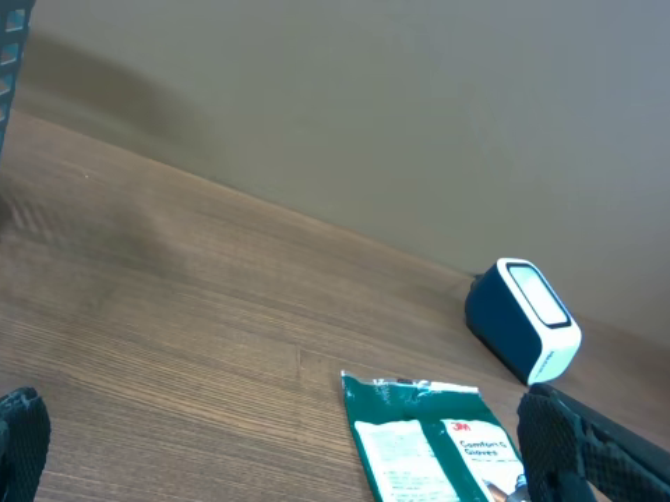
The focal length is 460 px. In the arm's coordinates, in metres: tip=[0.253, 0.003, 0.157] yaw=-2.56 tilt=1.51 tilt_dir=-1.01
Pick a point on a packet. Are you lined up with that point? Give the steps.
Packet: pixel (437, 451)
Going straight down, the gripper lands: below the picture
Gap right in the picture ≈ 0.192 m
Gap up in the picture ≈ 0.160 m
Picture right, in the arm's axes = (cos(yaw), sin(yaw)) = (cos(-2.56), sin(-2.56)) = (-0.836, -0.549)
Picture up, in the arm's axes = (-sin(yaw), cos(yaw)) = (0.549, -0.836)
Move = gap right × picture right + gap up × picture up = 0.192 × (-0.836, -0.549) + 0.160 × (0.549, -0.836) = (-0.073, -0.239) m
Goal = tip + move = (0.253, 0.003) + (-0.073, -0.239) = (0.180, -0.236) m
Distance to move = √((-0.073)² + (-0.239)²) = 0.250 m
Lined up (within 0.02 m)? 0.250 ≥ 0.02, so no
